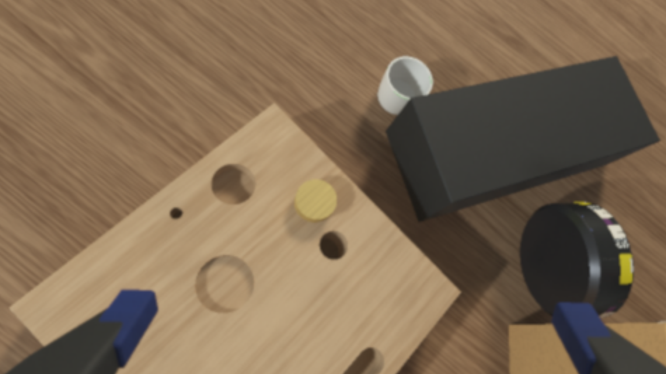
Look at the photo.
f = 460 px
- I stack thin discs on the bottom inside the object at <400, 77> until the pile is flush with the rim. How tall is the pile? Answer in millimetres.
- 30 millimetres.
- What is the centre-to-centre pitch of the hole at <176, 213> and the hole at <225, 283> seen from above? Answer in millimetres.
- 54 millimetres.
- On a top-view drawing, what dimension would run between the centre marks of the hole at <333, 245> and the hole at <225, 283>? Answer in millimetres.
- 72 millimetres.
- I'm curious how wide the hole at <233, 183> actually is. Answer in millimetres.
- 28 millimetres.
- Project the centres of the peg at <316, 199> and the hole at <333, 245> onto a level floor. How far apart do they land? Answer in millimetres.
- 31 millimetres.
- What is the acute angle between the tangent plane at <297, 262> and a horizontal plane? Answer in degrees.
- 0°.
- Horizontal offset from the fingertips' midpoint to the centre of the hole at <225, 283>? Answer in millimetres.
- 44 millimetres.
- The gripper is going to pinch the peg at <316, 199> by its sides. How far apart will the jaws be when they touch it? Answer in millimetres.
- 27 millimetres.
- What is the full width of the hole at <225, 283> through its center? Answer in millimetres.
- 35 millimetres.
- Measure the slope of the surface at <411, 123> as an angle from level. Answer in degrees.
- 90°.
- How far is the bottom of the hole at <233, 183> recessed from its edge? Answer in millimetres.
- 13 millimetres.
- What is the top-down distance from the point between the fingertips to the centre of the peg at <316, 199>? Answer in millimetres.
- 77 millimetres.
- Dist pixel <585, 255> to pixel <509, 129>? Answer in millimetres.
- 102 millimetres.
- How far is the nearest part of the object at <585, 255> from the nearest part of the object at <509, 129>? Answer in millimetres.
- 19 millimetres.
